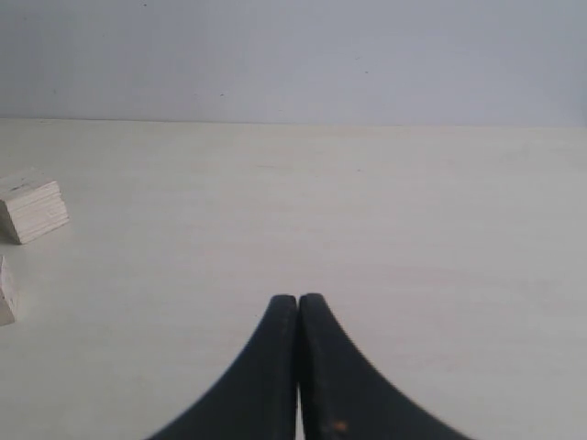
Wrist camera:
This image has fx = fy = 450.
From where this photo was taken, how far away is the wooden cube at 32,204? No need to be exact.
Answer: 0.43 m
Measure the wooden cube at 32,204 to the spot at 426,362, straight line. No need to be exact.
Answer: 0.37 m
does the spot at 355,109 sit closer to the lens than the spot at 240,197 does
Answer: Nope
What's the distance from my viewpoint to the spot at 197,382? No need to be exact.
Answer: 0.31 m
